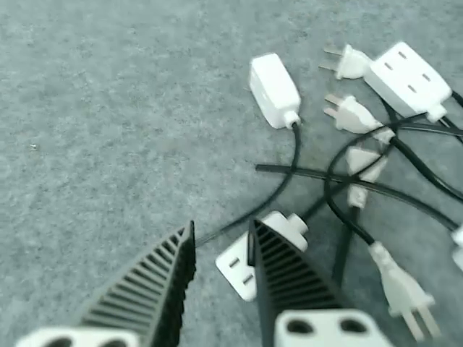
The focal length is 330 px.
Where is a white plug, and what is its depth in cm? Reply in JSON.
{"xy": [404, 79], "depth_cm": 18.5}
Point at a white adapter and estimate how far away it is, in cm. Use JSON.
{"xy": [232, 262], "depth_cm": 17.9}
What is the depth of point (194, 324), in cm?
18.2
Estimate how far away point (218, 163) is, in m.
0.201
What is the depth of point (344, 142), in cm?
19.8
